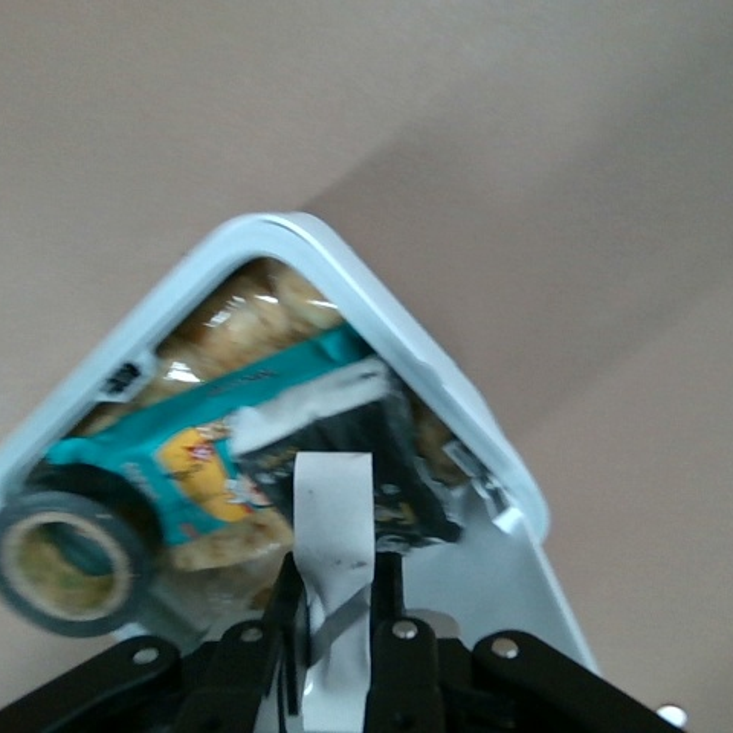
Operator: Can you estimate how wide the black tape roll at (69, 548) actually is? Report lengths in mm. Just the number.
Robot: 55
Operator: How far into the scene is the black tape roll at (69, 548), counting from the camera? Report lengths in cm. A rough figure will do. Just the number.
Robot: 20
